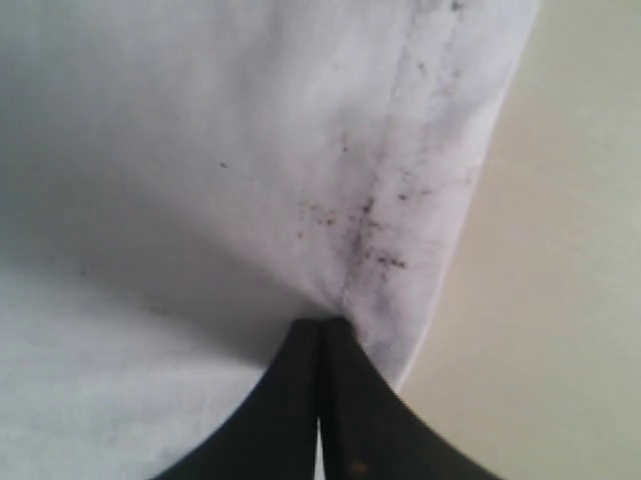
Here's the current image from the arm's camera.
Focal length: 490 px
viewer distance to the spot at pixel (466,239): 11 centimeters
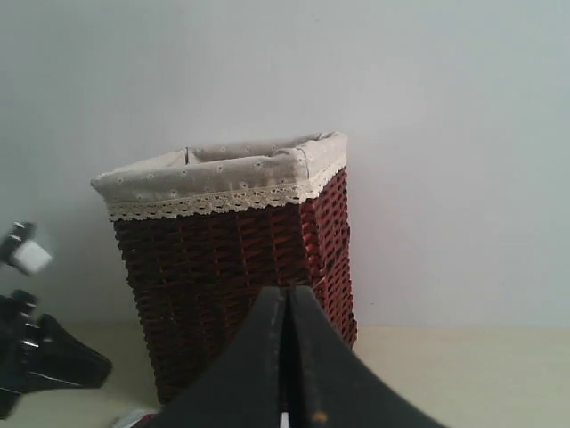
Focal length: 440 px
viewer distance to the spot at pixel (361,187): 70 centimeters
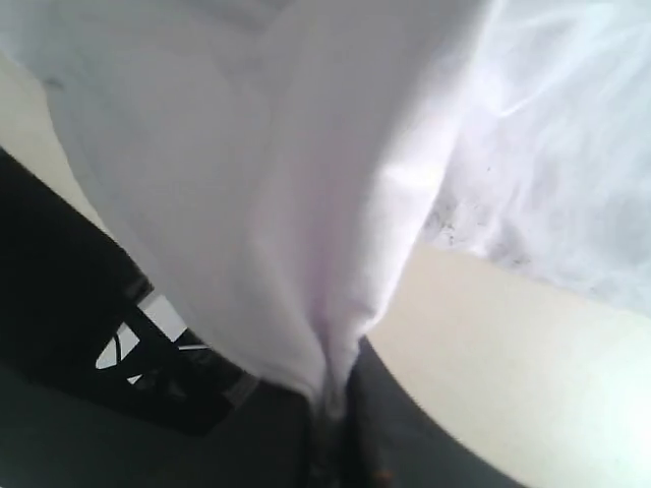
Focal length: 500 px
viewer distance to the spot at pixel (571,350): 28 centimeters
